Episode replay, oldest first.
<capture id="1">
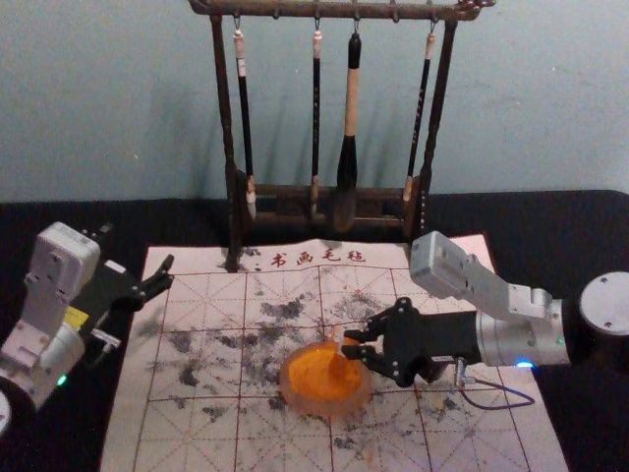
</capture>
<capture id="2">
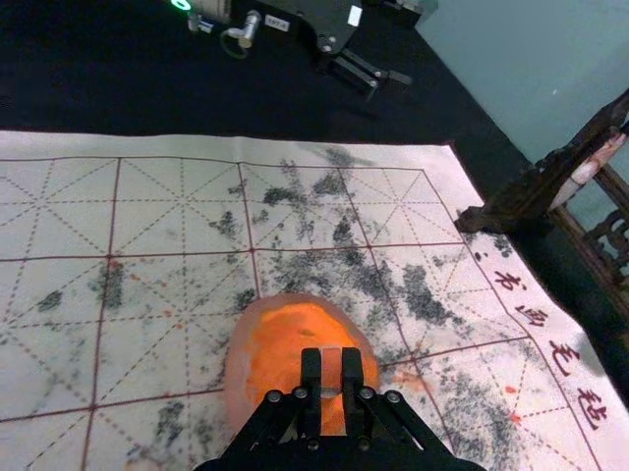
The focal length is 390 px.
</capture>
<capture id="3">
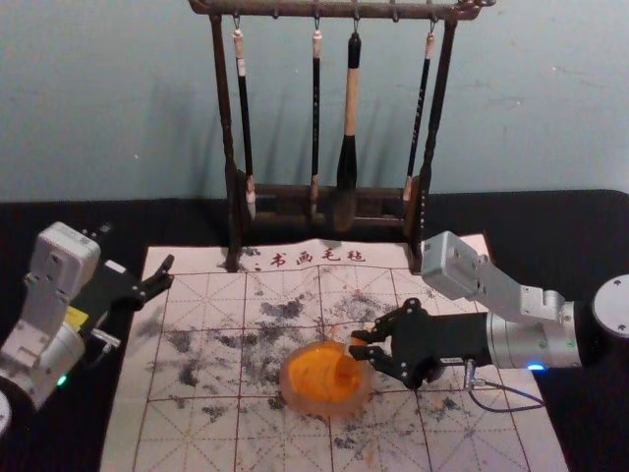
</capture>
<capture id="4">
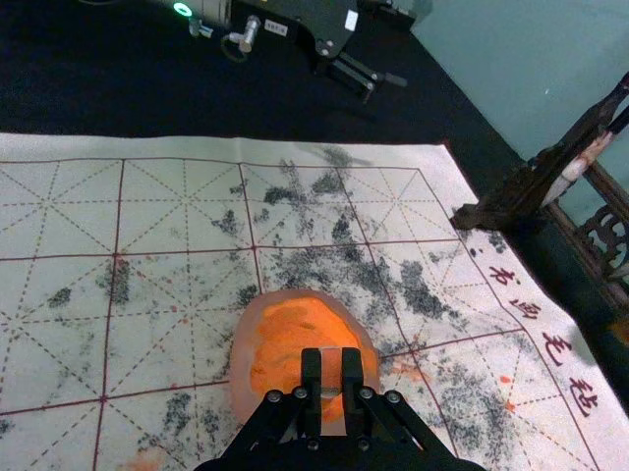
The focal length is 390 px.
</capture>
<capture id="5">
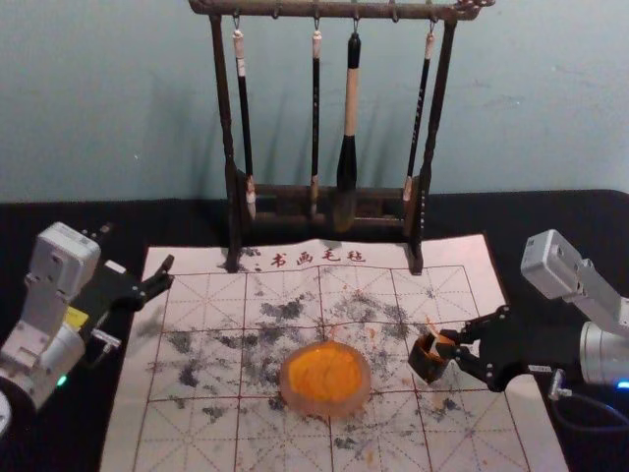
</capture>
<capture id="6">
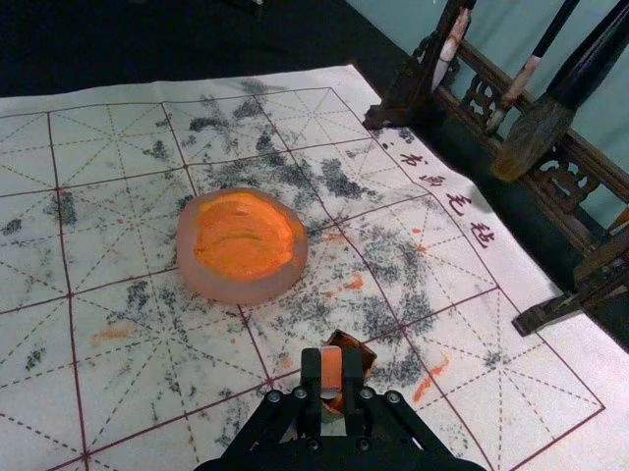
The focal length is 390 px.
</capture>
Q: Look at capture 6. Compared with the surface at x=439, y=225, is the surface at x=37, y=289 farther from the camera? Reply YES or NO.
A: NO
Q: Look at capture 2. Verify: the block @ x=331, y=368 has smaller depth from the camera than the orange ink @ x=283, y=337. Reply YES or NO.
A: YES
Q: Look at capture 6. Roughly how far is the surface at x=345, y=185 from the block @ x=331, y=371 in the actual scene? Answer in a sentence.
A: The surface at x=345, y=185 and the block @ x=331, y=371 sit about 229 mm from each other.
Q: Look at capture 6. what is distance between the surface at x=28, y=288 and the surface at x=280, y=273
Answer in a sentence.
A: The surface at x=280, y=273 lies at a distance from the surface at x=28, y=288 of about 161 mm.
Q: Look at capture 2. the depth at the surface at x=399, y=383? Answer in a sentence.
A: The surface at x=399, y=383 has a depth from the camera of 251 mm.
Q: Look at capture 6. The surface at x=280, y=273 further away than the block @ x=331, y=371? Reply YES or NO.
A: YES
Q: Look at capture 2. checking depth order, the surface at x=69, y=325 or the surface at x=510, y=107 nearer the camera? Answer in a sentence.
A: Between the surface at x=69, y=325 and the surface at x=510, y=107, the one closer to the camera is the surface at x=69, y=325.
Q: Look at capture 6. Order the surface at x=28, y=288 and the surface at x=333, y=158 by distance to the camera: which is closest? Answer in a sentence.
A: Checking the surface at x=28, y=288 against the surface at x=333, y=158, the one with less depth is the surface at x=28, y=288.
